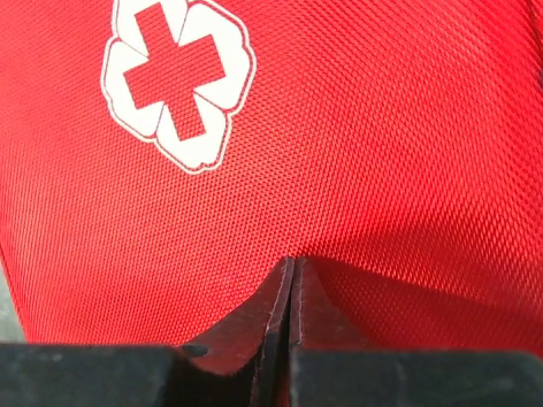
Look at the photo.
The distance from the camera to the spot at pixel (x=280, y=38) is 14.0 cm.
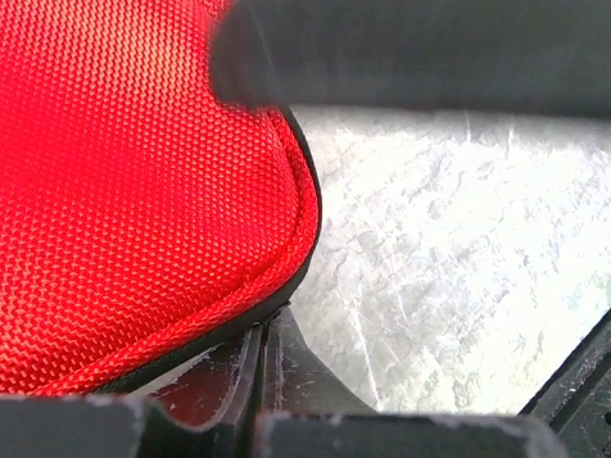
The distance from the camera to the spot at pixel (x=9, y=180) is 10.2 cm.
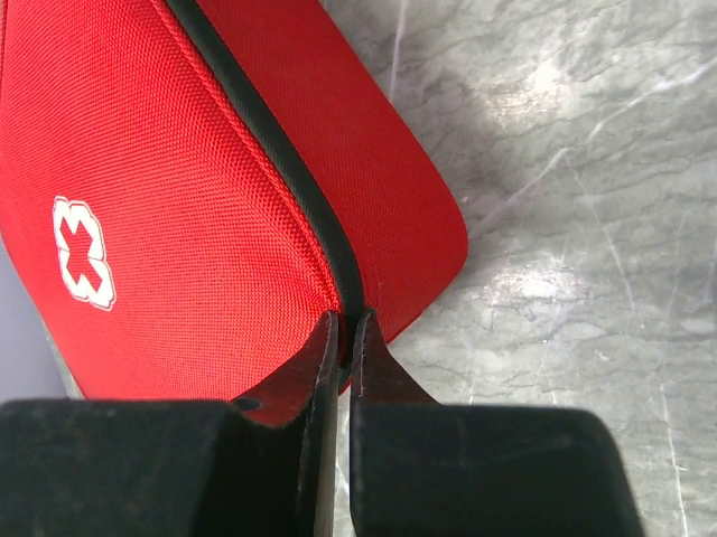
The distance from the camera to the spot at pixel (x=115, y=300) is 20.2 cm.
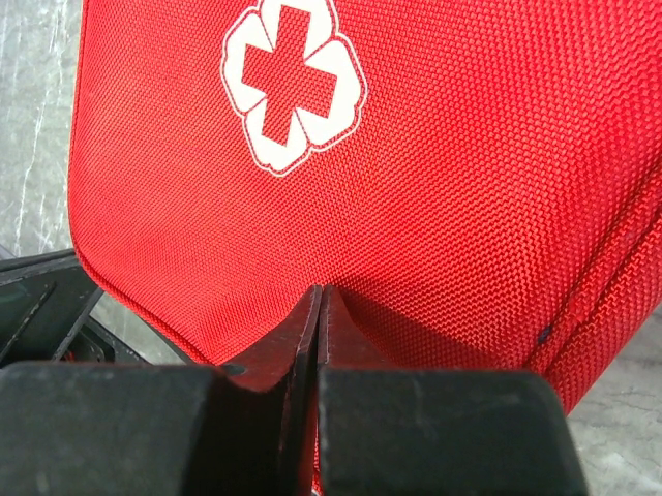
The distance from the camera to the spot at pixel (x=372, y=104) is 12.5 cm.
